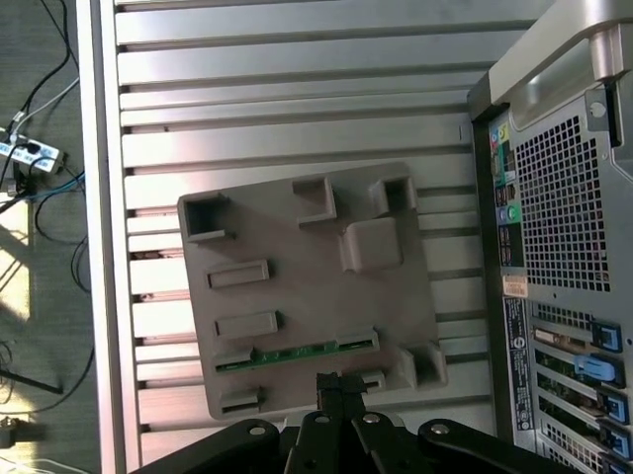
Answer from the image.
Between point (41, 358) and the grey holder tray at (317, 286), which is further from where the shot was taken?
Point (41, 358).
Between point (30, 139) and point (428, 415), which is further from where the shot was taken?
Point (30, 139).
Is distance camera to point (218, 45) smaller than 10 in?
No.
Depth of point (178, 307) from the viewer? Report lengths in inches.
~14.3 in.
